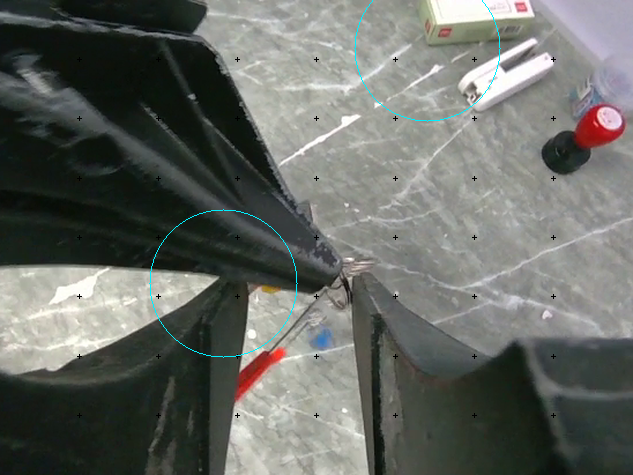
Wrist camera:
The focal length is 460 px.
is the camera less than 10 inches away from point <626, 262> No.
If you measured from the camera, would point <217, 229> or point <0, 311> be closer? Point <217, 229>.
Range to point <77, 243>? 3.8 inches.
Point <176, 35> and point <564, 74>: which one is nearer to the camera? Point <176, 35>.
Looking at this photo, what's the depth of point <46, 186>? 3.2 inches.
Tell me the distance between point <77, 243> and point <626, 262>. 19.4 inches.
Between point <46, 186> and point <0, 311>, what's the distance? 14.2 inches.
